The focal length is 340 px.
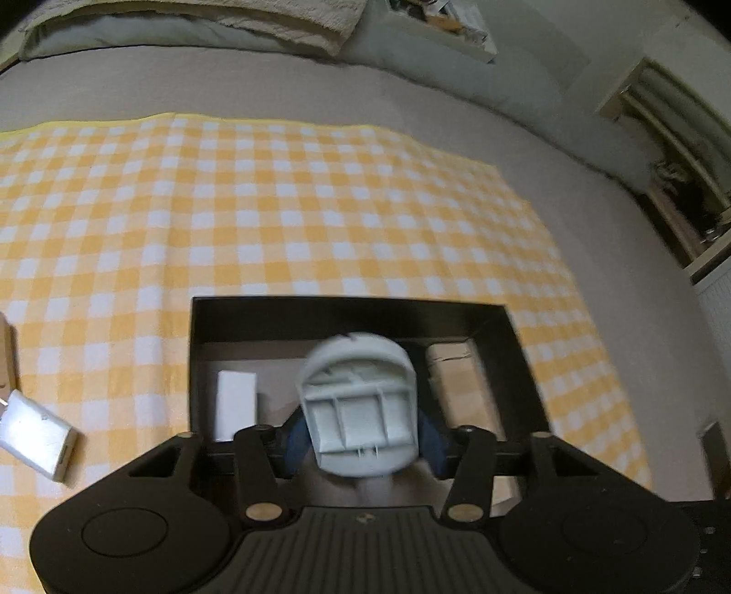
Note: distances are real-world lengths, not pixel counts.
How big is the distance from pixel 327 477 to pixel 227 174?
280 mm

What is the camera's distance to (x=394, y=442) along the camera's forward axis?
0.448 feet

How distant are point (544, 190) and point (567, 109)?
542mm

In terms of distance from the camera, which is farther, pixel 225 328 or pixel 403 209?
pixel 403 209

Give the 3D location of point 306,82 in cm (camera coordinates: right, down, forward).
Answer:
(-9.8, -42.0, 45.3)

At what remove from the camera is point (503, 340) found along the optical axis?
0.226 metres

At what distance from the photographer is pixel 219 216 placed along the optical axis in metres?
0.260

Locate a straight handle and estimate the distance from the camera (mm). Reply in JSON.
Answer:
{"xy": [361, 411], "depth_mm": 139}

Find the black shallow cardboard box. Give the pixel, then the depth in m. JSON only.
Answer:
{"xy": [516, 347], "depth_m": 0.214}

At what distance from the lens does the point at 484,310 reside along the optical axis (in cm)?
22.7

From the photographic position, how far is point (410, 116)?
50.7cm

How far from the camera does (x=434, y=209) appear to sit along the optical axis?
363 mm

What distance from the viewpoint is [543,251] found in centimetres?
43.9

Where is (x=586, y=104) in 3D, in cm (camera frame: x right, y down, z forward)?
(91.9, -95.2, 94.6)

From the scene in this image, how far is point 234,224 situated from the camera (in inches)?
10.34

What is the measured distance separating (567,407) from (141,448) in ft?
1.193

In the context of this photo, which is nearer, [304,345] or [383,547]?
[383,547]

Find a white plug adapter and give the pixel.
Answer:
[37, 439]

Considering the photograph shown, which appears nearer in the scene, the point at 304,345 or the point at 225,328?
the point at 225,328

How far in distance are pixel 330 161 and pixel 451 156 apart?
0.753ft
